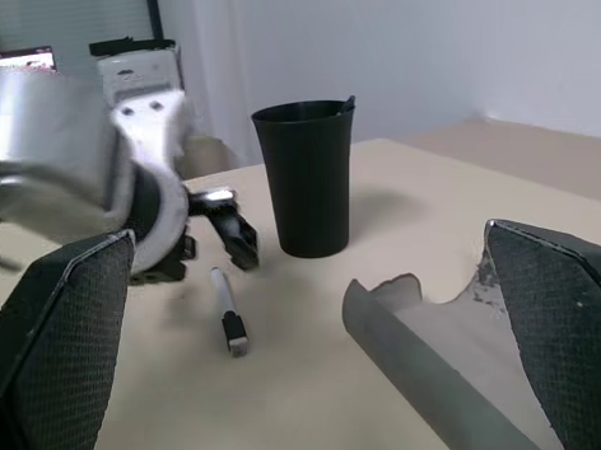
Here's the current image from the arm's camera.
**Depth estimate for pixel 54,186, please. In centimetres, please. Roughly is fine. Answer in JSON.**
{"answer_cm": 18}

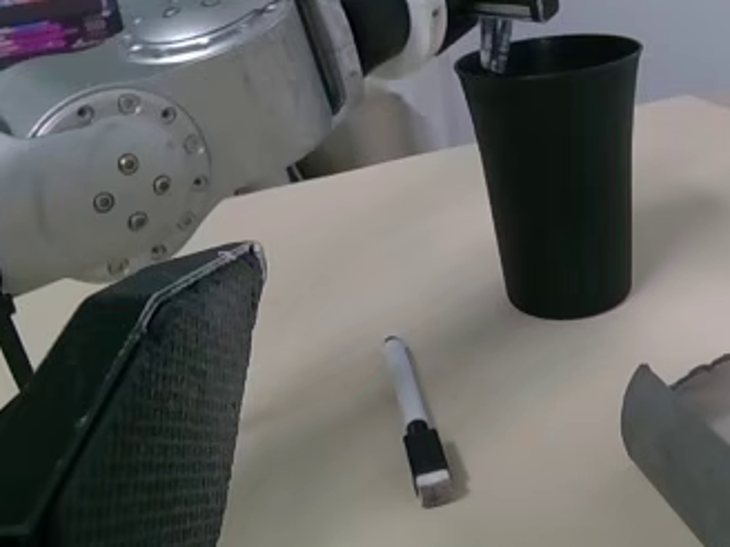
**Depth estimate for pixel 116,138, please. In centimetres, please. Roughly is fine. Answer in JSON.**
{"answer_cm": 24}

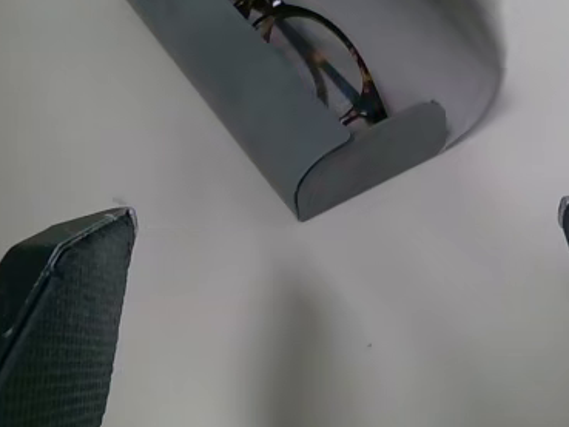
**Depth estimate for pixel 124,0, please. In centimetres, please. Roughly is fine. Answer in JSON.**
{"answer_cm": 27}

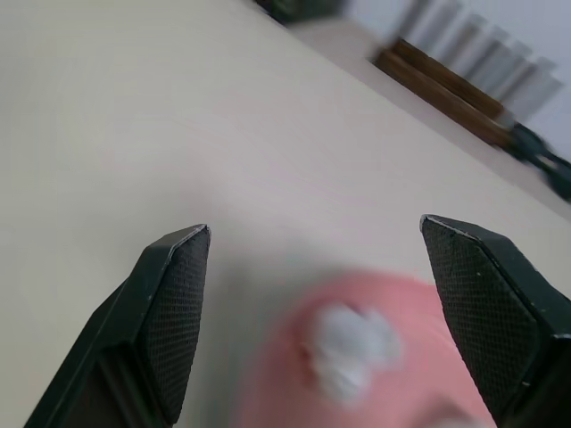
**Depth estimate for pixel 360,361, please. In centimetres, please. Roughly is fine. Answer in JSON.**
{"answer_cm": 17}

